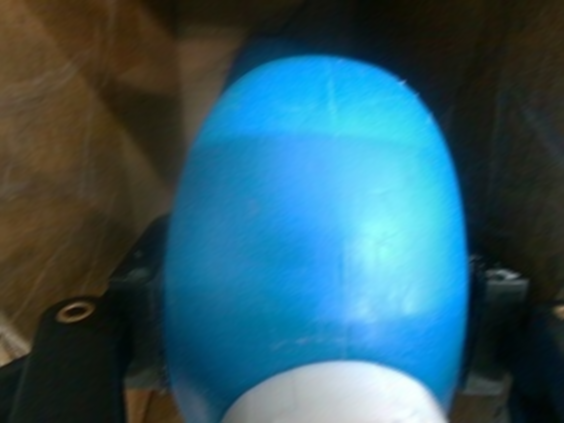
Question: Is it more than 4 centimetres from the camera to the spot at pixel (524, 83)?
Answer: Yes.

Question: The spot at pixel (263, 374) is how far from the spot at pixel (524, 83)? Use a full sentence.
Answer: A straight line from the spot at pixel (524, 83) to the spot at pixel (263, 374) would be 7.5 centimetres long.

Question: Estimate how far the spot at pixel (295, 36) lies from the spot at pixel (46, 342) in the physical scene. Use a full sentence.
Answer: The distance of the spot at pixel (46, 342) from the spot at pixel (295, 36) is about 17.6 centimetres.

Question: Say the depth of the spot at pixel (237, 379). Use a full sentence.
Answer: From the viewpoint of this photo, the spot at pixel (237, 379) is 7.0 centimetres away.

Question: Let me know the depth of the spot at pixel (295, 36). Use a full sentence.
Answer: In this image, the depth of the spot at pixel (295, 36) is roughly 19.2 centimetres.

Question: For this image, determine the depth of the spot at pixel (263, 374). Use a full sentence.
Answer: The camera is separated from the spot at pixel (263, 374) by 6.9 centimetres.

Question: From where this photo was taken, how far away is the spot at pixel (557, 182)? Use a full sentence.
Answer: The range from the camera to the spot at pixel (557, 182) is 7.0 centimetres.

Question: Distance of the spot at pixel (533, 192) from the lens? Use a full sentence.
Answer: Seen from the camera, the spot at pixel (533, 192) lies at a depth of 7.7 centimetres.

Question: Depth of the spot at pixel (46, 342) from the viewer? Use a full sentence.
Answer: The camera is separated from the spot at pixel (46, 342) by 6.3 centimetres.

